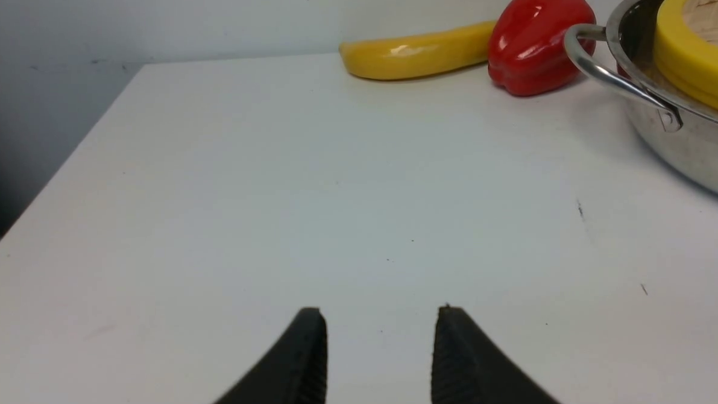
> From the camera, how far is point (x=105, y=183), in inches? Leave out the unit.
15.8
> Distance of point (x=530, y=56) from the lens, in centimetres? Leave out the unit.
41.3
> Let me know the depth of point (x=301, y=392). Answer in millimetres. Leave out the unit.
82
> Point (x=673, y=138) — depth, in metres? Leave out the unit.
0.318
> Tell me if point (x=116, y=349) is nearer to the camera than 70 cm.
yes
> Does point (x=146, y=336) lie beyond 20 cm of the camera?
yes
